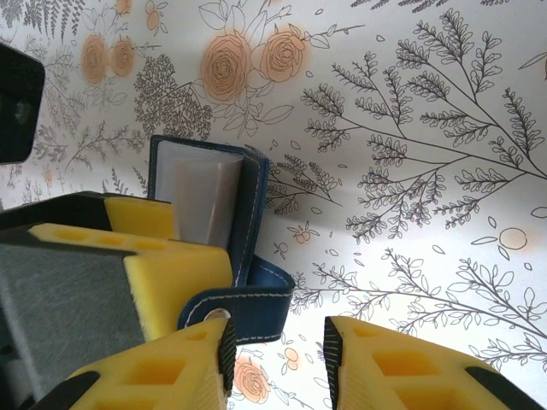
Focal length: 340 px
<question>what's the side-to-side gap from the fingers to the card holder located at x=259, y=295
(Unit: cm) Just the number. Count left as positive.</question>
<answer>+0.7</answer>
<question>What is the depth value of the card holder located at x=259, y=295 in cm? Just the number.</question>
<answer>11.3</answer>
